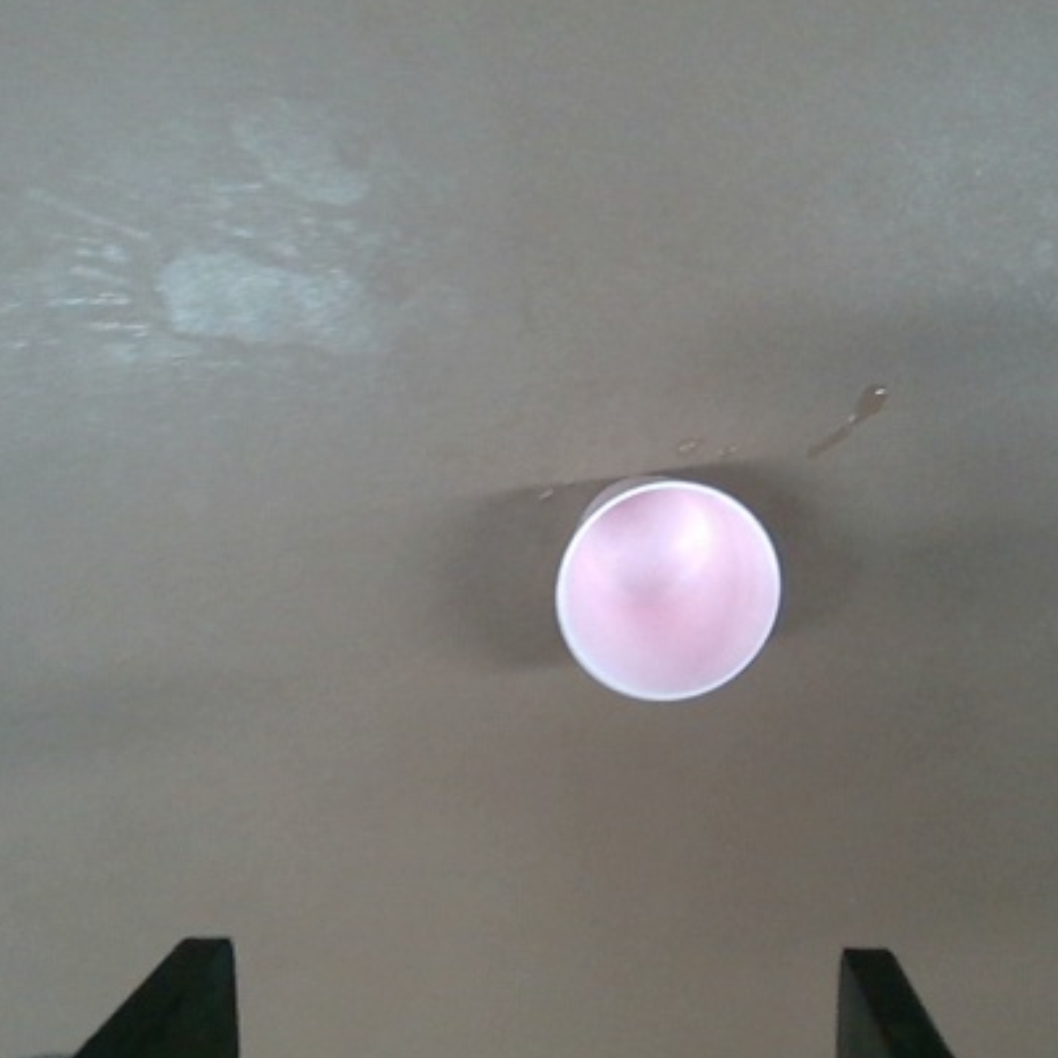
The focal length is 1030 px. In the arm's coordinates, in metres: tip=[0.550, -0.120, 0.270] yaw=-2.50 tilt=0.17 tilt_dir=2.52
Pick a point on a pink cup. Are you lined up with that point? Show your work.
Pink cup: pixel (667, 591)
Where the gripper would land: (543, 599)
Offset right in the picture: about 0.052 m
Offset up in the picture: about 0.002 m
Picture right, in the arm's axes = (cos(yaw), sin(yaw)) = (cos(-2.50), sin(-2.50)) = (-0.801, -0.598)
Picture up, in the arm's axes = (-sin(yaw), cos(yaw)) = (0.598, -0.801)
Move = offset right * picture right + offset up * picture up = 0.052 * (-0.801, -0.598) + 0.002 * (0.598, -0.801) = (-0.040, -0.033) m
New position = tip + move = (0.550, -0.120) + (-0.040, -0.033) = (0.510, -0.153) m
Distance to move = sqrt((-0.040)^2 + (-0.033)^2) = 0.052 m
Lined up (within 0.02 m)? 0.052 >= 0.02, so no
